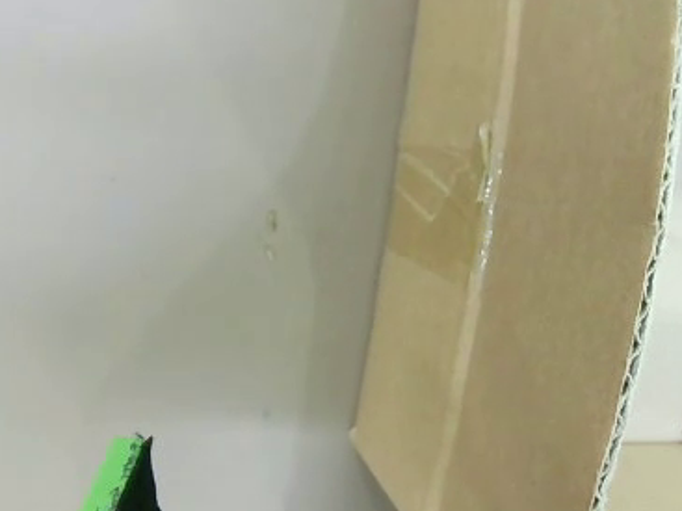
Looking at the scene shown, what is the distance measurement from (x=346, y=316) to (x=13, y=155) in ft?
0.554

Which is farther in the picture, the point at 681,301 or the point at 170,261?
the point at 681,301

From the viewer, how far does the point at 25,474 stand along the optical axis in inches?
11.24

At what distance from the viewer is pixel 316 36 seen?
296 mm

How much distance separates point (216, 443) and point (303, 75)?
17.6cm

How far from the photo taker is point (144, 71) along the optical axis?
279 millimetres

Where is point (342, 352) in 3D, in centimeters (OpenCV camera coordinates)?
(0.1, 4.6, 31.8)

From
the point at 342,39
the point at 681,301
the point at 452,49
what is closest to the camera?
the point at 452,49

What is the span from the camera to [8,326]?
10.88 inches

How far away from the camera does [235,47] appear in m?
0.288

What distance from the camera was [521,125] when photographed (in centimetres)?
17.7

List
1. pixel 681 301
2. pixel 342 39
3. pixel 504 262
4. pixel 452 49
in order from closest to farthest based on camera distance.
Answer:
pixel 504 262, pixel 452 49, pixel 342 39, pixel 681 301

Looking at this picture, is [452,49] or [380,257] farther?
[380,257]

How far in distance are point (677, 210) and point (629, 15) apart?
10.68 inches

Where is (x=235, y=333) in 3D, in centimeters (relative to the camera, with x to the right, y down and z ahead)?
(-4.8, 3.5, 30.4)

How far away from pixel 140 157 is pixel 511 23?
16.9 cm

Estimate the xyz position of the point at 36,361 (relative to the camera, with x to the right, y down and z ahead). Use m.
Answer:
(-0.138, 0.047, 0.281)

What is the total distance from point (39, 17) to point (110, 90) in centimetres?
4.7

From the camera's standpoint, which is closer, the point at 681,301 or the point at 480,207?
the point at 480,207

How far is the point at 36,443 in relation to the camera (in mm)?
285

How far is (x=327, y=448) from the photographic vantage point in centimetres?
32.3

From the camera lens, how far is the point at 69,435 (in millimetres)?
289

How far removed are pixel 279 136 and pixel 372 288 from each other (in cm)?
8.3
